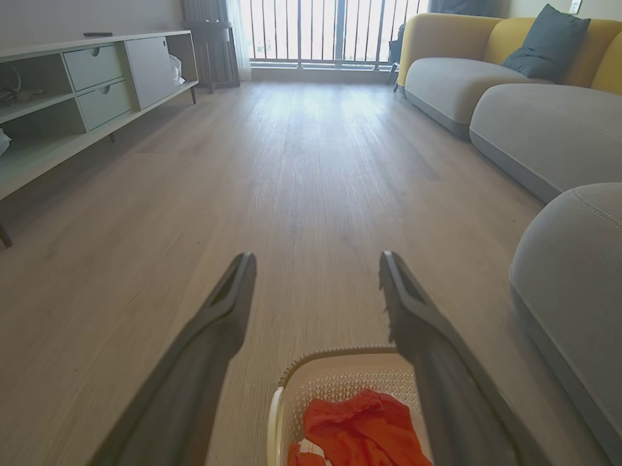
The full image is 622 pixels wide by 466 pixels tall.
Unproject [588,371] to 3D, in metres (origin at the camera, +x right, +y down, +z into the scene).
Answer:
(0.424, 0.214, 0.457)

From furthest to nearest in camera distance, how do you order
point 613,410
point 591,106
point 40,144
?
point 40,144 > point 591,106 > point 613,410

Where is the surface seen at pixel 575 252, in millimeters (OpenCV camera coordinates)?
(433, 33, 492)

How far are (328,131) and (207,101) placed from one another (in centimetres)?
115.1

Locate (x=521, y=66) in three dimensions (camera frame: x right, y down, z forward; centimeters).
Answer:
(114.5, -90.8, 162.2)

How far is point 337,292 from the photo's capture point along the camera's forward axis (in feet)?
2.608

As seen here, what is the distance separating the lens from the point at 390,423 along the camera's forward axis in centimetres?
50.0

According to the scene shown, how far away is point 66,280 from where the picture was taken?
2.746 ft

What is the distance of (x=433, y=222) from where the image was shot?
105.5 centimetres

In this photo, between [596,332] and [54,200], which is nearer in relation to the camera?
[596,332]

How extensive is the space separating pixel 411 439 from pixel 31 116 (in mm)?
1579

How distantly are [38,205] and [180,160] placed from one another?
55.3cm

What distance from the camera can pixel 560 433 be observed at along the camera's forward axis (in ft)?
1.686

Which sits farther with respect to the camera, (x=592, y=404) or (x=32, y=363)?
(x=32, y=363)

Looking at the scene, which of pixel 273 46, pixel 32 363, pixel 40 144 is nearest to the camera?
pixel 32 363

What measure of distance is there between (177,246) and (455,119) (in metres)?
1.525

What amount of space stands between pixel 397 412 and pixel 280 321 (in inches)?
12.33

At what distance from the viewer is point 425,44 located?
2.322m

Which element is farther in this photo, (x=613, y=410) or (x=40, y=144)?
(x=40, y=144)

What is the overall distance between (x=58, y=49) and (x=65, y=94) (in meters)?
0.152

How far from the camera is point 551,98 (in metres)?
1.117

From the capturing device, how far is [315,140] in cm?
173.2

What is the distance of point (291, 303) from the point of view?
30.24 inches
